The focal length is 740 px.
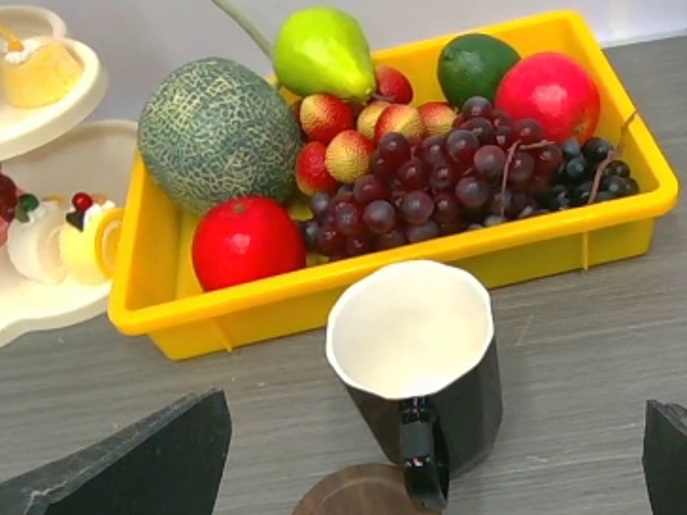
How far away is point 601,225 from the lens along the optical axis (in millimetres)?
451

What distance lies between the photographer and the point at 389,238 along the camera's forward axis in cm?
47.1

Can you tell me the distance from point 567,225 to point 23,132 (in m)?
0.355

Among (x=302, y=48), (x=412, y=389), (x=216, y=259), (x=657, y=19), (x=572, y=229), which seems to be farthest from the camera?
(x=657, y=19)

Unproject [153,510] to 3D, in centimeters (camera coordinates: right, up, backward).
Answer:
(-2.9, -3.9, -11.6)

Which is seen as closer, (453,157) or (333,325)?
(333,325)

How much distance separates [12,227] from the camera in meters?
0.605

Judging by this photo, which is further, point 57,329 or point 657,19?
point 657,19

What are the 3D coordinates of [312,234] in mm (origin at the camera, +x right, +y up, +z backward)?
(-20, 15, -515)

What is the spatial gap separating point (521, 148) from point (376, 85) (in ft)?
0.481

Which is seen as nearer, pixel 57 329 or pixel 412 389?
pixel 412 389

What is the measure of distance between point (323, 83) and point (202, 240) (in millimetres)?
148

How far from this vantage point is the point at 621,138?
0.491 meters

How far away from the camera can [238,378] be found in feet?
1.660

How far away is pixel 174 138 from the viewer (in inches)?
21.01

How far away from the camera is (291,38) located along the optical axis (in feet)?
1.869

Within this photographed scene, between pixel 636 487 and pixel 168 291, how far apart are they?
34.8 cm

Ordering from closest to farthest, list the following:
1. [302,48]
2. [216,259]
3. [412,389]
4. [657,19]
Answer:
[412,389], [216,259], [302,48], [657,19]

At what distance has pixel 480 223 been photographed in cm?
47.5

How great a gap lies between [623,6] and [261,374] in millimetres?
478

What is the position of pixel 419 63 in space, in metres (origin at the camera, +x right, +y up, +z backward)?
(0.064, 0.158, -0.620)

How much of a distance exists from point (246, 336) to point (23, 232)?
206mm

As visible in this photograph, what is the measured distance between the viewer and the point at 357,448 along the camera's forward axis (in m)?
0.444
